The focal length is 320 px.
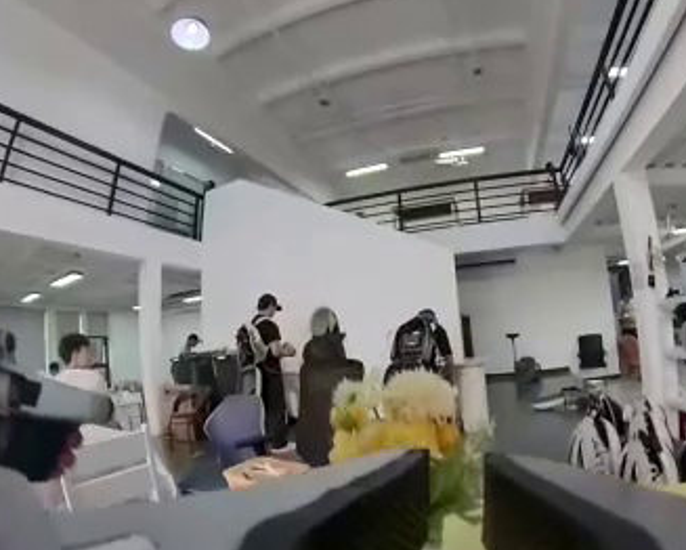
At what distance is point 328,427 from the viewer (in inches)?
63.20

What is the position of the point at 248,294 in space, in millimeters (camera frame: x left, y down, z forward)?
(1326, 267, 4624)

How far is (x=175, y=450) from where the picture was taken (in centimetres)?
336.5

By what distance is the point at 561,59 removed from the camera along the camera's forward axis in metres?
3.595

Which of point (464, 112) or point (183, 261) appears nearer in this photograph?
point (183, 261)

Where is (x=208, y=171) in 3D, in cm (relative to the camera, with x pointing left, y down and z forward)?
(322.1, -240.6, 761.9)

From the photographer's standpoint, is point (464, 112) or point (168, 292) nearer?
point (464, 112)

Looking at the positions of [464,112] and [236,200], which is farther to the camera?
[464,112]

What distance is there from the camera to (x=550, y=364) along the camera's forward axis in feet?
15.354

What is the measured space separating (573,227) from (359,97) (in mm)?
5017

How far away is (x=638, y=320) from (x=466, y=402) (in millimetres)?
1842

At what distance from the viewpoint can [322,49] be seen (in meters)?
5.403

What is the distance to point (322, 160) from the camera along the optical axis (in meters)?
8.493

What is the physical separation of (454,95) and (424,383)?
23.766 feet

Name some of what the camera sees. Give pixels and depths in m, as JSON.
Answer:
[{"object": "flower", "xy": [397, 408], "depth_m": 0.289}]

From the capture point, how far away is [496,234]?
4703mm

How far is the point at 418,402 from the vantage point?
0.290m

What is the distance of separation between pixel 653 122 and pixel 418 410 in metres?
2.546
